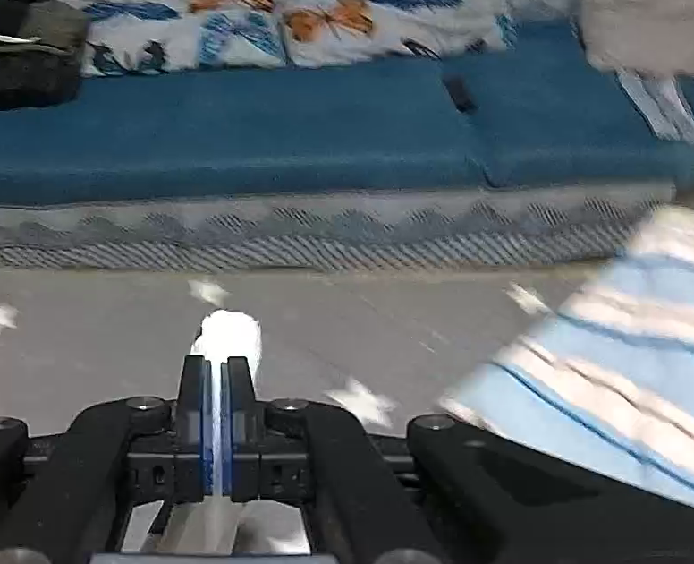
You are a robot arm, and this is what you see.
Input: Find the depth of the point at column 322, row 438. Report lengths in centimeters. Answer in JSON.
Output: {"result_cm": 9.3}
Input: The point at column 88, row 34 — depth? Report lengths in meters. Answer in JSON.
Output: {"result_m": 1.412}
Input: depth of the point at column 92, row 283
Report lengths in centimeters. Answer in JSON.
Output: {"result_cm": 40.6}
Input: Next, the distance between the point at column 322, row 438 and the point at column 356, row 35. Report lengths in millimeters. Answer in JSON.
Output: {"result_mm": 1518}
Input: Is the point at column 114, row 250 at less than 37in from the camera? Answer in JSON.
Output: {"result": false}
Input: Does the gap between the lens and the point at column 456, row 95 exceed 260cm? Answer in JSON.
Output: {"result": false}
